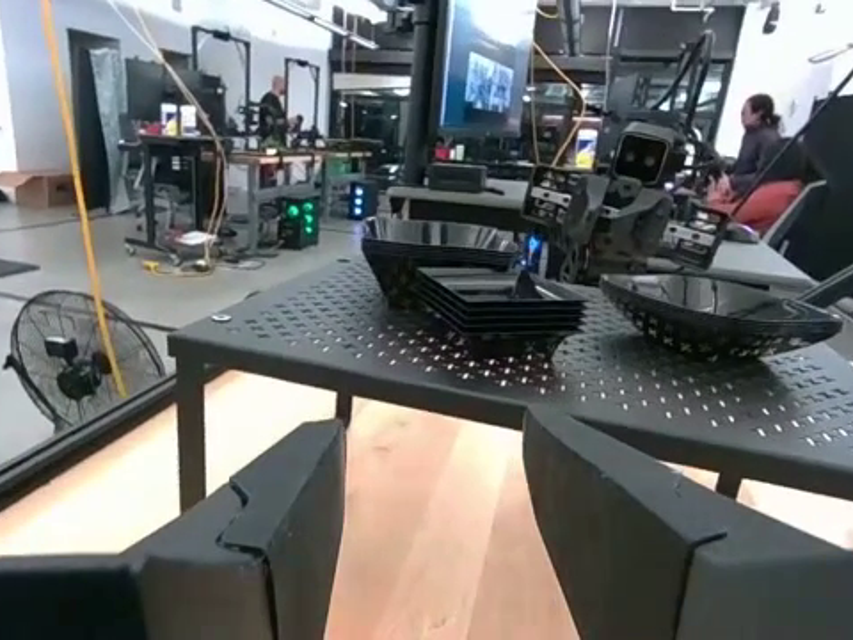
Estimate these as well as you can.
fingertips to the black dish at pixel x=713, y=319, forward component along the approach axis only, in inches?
Around 6.4in to go.
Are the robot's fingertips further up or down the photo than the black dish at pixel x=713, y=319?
In the photo, the robot's fingertips appear further down.
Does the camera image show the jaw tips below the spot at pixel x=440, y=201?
Yes.
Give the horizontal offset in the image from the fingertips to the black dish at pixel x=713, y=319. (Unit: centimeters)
Looks like 15.1cm right.
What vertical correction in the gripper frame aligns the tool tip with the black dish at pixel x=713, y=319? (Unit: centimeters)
Shift 3.5cm down.
